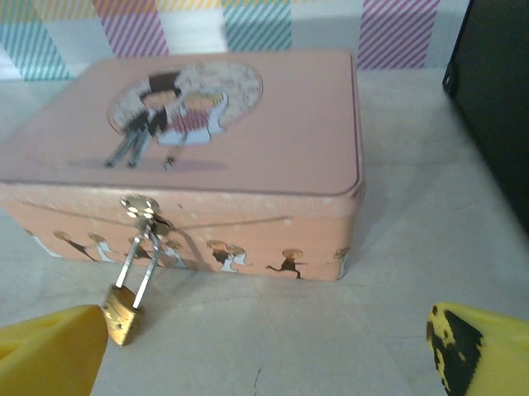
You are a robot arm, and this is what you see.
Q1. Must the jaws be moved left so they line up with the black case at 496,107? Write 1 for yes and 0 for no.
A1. 0

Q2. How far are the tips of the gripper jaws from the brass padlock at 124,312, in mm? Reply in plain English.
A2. Straight-line range from the fingertips to the brass padlock at 124,312: 138 mm.

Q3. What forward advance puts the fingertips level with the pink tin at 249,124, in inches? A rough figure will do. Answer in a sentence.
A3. Measured along the approach axis, the fingertips are short of the pink tin at 249,124 by 6 in.

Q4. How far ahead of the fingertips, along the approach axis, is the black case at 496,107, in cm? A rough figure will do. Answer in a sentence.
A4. For the fingertips to be even with the black case at 496,107, the arm must advance 19 cm.

